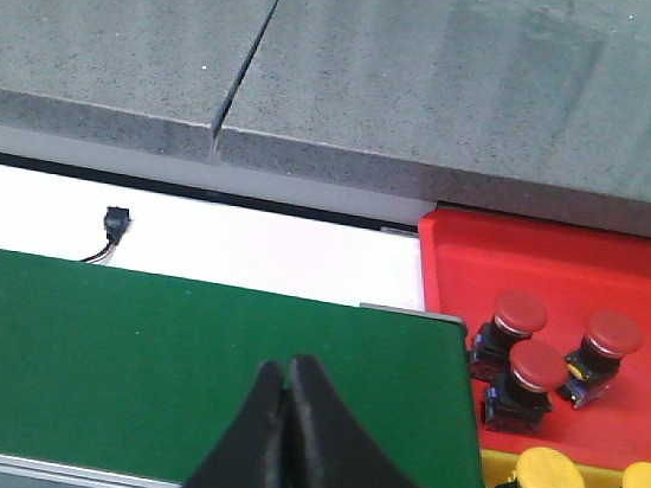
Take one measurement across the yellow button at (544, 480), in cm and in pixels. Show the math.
Physical span ≈ 3.6 cm
Edges: (517, 480), (582, 480)
Apparent span = 582 − 517 = 65 px
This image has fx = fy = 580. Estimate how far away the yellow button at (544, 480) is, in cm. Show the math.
Depth = focal length × physical span ÷ apparent span = 580 × 3.6 ÷ 65 = 32.1 cm
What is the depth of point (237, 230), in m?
0.559
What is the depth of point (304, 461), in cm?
8.0
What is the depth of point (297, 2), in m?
0.740
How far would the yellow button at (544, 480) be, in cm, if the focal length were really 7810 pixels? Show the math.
Depth = focal length × physical span ÷ apparent span = 7810 × 3.6 ÷ 65 = 432.6 cm
